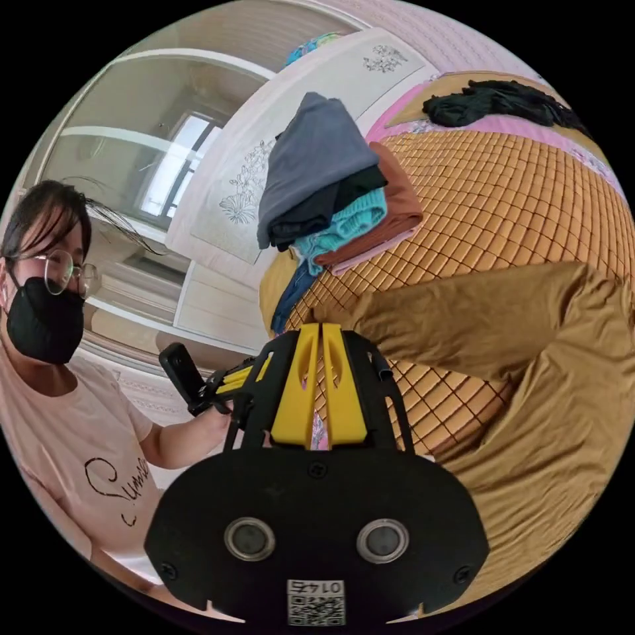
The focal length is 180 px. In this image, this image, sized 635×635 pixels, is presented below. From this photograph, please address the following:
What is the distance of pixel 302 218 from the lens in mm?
278

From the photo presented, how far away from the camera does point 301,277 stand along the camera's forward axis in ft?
1.696

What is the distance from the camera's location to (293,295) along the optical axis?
54.3 centimetres

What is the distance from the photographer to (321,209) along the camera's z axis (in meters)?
0.255

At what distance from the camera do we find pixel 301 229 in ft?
0.974

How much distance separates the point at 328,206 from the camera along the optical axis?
9.77 inches
